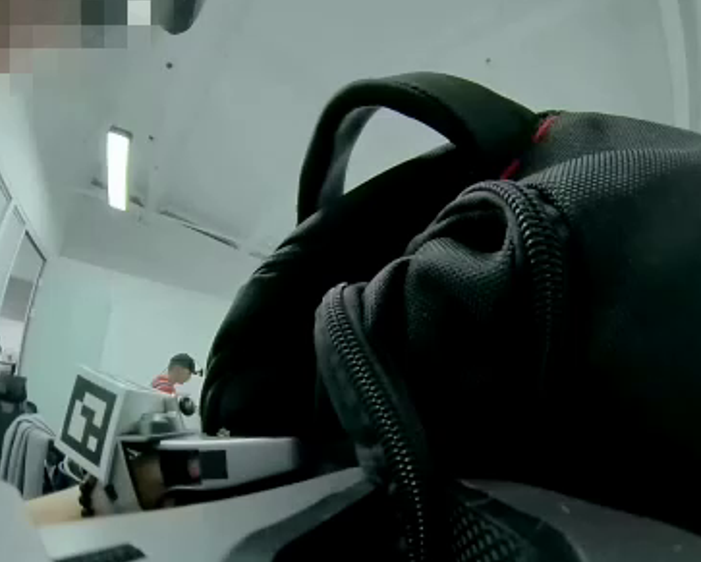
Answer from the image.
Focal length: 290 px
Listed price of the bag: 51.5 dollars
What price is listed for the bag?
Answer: 51.5 dollars
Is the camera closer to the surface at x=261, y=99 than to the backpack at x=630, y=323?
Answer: no
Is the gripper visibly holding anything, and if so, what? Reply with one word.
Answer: Nothing
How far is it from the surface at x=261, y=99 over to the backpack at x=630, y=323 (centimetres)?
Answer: 266 cm or so.
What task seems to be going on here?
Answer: Possibly handling or opening a backpack
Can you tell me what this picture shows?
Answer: A black backpack with a zipper and a top handle fills much of the view on a table, with a white device bearing a black-and-white square marker and a person in a cap in the room behind it.
